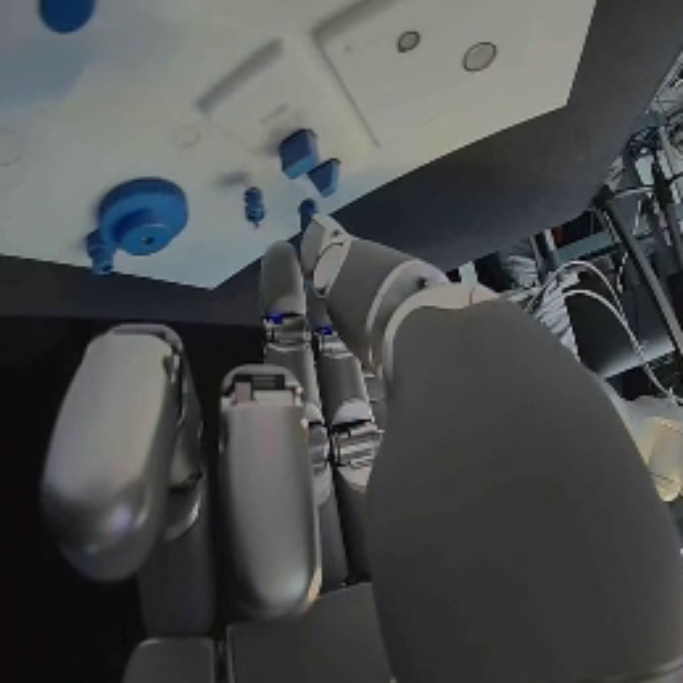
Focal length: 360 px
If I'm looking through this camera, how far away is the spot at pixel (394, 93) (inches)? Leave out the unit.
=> 7.8
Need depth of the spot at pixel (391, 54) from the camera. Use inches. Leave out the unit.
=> 6.6
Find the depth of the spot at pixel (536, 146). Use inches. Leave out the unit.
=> 12.1
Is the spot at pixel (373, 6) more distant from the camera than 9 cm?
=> Yep.
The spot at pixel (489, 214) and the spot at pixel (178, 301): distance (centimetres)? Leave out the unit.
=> 42.1
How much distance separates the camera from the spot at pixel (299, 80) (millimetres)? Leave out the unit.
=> 175
